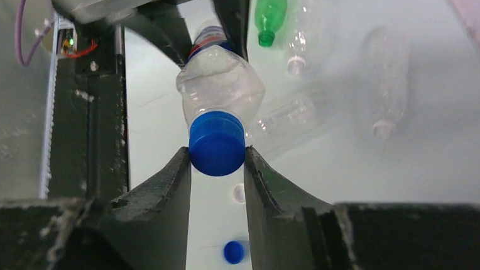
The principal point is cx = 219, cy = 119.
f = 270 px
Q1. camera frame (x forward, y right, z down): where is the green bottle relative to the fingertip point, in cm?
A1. (35.6, 9.8, -22.8)

